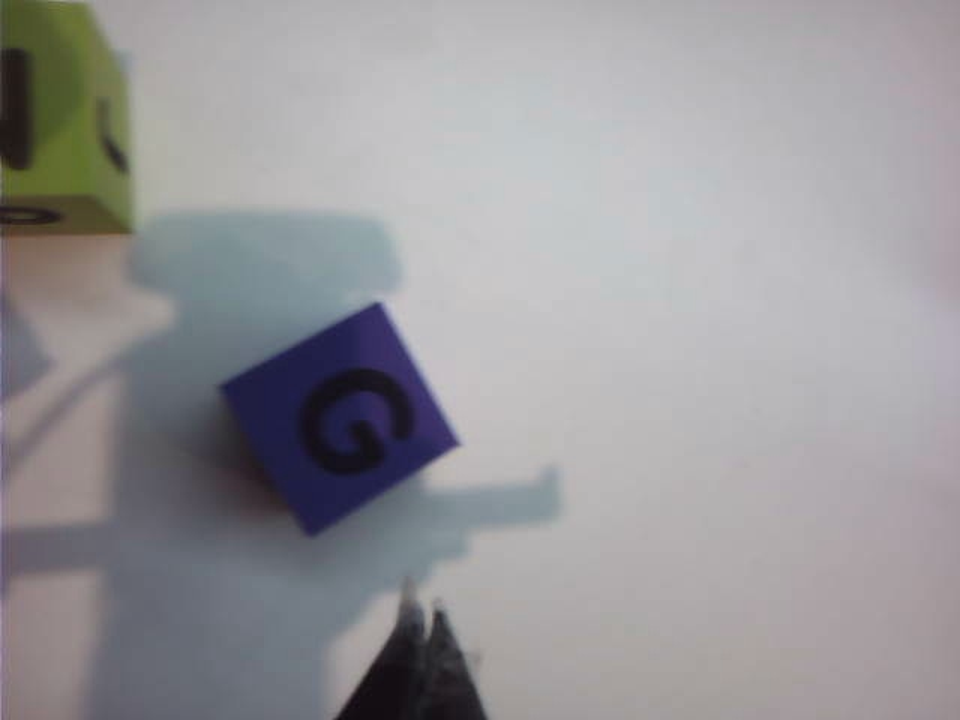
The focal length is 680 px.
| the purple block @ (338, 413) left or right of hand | left |
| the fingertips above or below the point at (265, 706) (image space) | above |
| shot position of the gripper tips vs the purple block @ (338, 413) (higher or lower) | lower |
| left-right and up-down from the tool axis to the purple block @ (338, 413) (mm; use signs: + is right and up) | -36, -34 |
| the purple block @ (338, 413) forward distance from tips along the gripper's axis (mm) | 95 |
